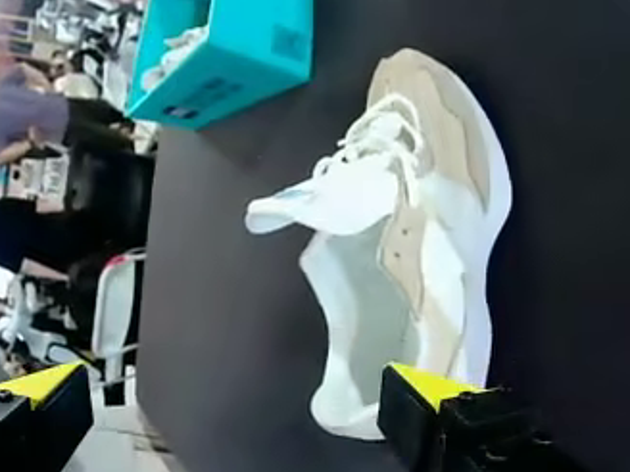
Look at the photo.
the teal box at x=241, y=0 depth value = 40 centimeters
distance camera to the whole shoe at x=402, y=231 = 22 centimeters
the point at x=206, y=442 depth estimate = 59 centimeters
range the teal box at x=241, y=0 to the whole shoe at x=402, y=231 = 34 centimeters
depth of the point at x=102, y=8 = 353 centimeters
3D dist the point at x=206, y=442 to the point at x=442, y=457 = 62 centimeters
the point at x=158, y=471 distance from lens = 86 centimeters
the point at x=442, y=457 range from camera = 8 centimeters
